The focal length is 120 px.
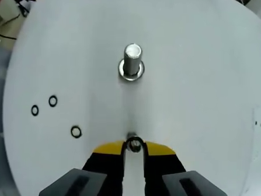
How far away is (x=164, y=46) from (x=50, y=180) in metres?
0.306

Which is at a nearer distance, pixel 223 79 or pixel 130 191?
pixel 130 191

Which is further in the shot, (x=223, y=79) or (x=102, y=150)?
(x=223, y=79)

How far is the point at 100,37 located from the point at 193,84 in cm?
17.3

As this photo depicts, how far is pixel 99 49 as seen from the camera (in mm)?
183

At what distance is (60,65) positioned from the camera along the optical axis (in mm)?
176

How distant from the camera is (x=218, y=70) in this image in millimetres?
189

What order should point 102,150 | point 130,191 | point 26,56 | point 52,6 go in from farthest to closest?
point 52,6
point 26,56
point 130,191
point 102,150

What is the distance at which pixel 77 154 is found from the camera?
0.158 metres

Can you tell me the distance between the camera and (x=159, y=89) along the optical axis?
178 mm

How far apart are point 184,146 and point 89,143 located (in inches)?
5.56

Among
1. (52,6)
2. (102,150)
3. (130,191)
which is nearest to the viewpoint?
(102,150)

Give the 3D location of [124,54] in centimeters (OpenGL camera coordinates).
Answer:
(-0.6, 4.3, -11.9)

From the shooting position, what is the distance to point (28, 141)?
0.154 m

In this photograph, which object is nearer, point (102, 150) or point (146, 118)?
point (102, 150)

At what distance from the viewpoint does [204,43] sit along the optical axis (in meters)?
0.197

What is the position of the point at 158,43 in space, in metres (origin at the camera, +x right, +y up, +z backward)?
(0.047, 0.089, -0.189)

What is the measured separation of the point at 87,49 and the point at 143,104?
12.4cm

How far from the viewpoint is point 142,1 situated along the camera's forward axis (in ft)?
0.673

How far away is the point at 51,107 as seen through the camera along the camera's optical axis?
6.52 inches

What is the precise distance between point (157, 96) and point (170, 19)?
6.34 inches

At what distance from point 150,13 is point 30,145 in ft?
1.102

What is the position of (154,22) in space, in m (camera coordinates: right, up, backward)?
(0.045, 0.141, -0.197)
